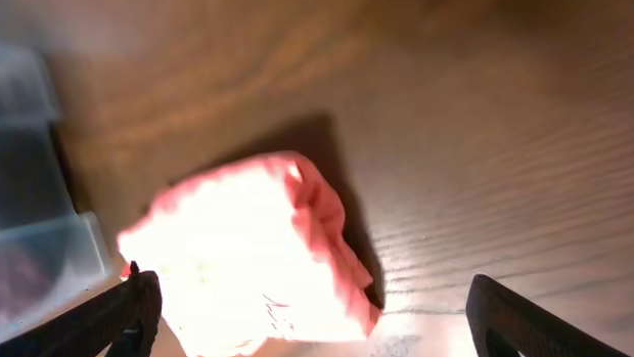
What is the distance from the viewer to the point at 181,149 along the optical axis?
261 mm

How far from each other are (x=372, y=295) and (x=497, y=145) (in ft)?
0.393

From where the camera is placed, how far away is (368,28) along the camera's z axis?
0.186 meters

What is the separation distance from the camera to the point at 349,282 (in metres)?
0.181

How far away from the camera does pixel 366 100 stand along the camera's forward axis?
0.638 ft

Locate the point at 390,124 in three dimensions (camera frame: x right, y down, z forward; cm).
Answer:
(4.2, -3.1, 19.2)

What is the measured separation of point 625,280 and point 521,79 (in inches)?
4.36

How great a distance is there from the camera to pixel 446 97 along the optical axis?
0.582ft

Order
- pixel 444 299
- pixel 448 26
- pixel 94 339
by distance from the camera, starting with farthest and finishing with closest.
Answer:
pixel 444 299
pixel 448 26
pixel 94 339

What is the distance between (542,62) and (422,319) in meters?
0.158

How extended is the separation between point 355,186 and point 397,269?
0.192 ft

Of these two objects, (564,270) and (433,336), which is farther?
(433,336)

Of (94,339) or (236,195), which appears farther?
(236,195)

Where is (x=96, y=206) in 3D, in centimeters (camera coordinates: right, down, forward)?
(-21.7, 2.7, 32.2)

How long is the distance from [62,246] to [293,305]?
0.843ft

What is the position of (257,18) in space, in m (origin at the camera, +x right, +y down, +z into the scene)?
(-0.038, -0.102, 0.212)

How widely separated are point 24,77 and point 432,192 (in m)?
0.379

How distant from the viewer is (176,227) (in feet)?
0.731

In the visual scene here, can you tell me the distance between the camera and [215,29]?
0.226 metres

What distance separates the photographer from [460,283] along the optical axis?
195mm

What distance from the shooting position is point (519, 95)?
0.537ft

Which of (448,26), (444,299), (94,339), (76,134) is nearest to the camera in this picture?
(94,339)

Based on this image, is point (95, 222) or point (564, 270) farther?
point (95, 222)
